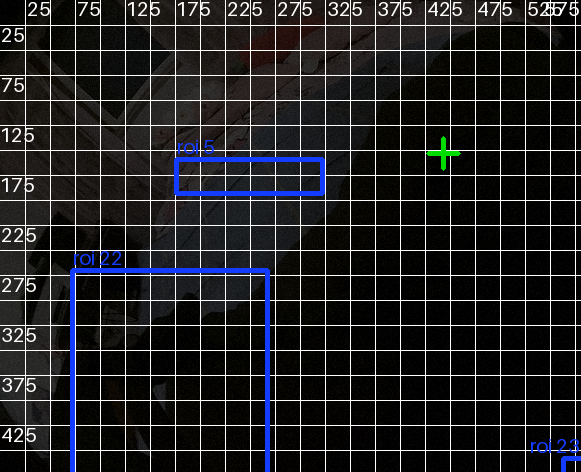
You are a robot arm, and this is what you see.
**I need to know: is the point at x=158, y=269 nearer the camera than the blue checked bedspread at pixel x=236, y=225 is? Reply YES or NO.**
NO

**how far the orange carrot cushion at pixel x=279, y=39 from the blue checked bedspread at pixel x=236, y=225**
about 95.8 cm

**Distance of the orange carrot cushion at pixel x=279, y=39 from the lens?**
about 73.6 cm

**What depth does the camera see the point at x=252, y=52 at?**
about 77.2 cm

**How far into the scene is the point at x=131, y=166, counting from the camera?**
about 99.9 cm

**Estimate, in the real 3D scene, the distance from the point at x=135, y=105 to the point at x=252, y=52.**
about 69.8 cm

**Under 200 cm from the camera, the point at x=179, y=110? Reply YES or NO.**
YES

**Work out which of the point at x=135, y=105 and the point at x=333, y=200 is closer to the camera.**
the point at x=333, y=200

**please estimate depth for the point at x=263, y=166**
about 35.3 cm

